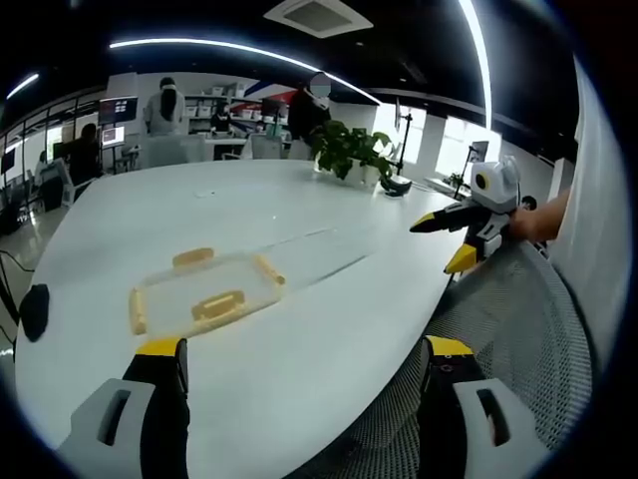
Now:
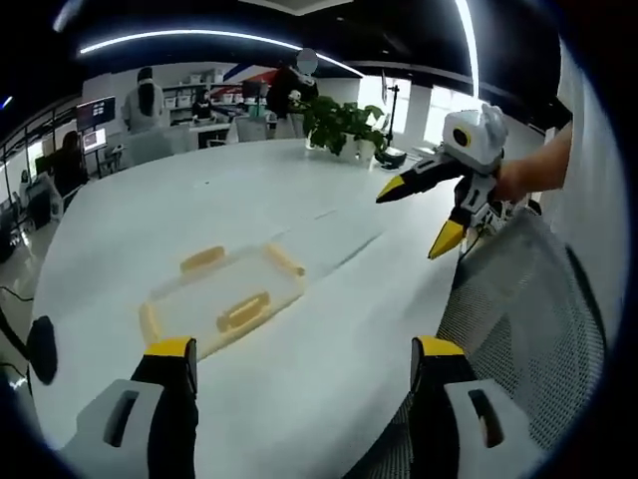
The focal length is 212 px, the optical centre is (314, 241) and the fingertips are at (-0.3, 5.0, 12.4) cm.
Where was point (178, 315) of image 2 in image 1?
[161, 301]
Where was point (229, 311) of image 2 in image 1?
[204, 302]
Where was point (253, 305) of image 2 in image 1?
[227, 301]
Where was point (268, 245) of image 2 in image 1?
[257, 255]
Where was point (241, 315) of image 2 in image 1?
[215, 308]
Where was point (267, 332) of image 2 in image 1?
[238, 328]
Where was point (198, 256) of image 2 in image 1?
[190, 254]
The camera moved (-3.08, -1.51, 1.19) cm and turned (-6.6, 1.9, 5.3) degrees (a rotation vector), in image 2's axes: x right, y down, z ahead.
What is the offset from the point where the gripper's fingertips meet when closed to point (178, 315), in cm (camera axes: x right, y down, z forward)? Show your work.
Same point in image 1: (161, 301)
Lens distortion: too large to triangulate
Depth ~ 18.4 cm
Right of the camera ~ -14.7 cm
Down from the camera ~ 8.0 cm
Offset = (right, down, depth) - fingertips = (-14.7, 8.0, 18.4) - (-0.3, 5.0, 12.4) = (-14.4, 3.0, 6.0) cm
Would closing now pinch that exact spot? no
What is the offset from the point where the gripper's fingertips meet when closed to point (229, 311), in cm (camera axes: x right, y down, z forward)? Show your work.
Same point in image 1: (204, 302)
Lens distortion: too large to triangulate
Depth ~ 16.8 cm
Right of the camera ~ -7.4 cm
Down from the camera ~ 6.1 cm
Offset = (right, down, depth) - fingertips = (-7.4, 6.1, 16.8) - (-0.3, 5.0, 12.4) = (-7.1, 1.1, 4.4) cm
Would closing now pinch that exact spot? no
